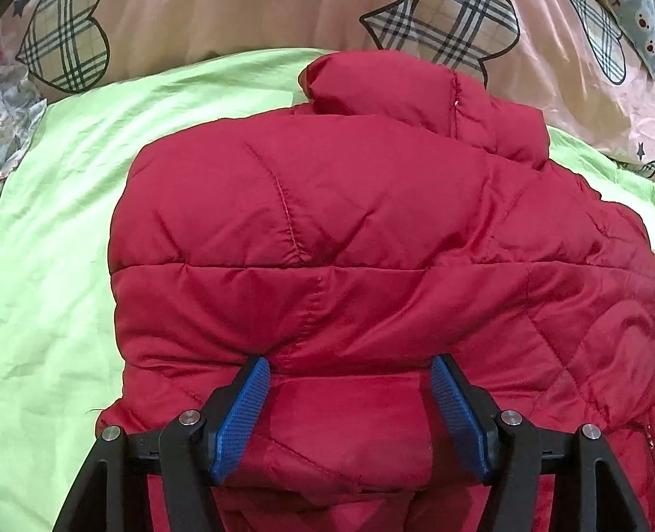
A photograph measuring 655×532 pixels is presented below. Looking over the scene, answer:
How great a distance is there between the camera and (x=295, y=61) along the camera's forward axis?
263 millimetres

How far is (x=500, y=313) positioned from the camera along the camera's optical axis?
0.336ft

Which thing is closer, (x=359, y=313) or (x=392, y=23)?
(x=359, y=313)

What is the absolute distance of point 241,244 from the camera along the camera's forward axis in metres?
0.098

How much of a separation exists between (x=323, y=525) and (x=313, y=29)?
39.9cm

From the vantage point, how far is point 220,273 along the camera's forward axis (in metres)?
0.098

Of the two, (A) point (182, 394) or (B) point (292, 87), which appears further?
(B) point (292, 87)

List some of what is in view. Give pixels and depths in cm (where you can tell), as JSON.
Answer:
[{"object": "pink duvet", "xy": [251, 8]}, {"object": "red puffer jacket", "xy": [371, 253], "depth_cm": 10.2}]

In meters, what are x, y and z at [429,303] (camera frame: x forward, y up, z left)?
(0.100, -0.013, -0.035)

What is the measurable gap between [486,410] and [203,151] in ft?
0.463

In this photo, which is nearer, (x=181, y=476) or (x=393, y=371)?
(x=181, y=476)

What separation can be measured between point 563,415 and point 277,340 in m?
0.135

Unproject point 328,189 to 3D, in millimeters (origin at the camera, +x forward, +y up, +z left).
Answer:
(103, 27, 0)

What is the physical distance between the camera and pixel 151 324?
0.099 meters

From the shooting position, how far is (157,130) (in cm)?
22.8

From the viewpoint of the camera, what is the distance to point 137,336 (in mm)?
100

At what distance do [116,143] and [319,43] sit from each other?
239 millimetres

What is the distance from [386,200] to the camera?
104 mm
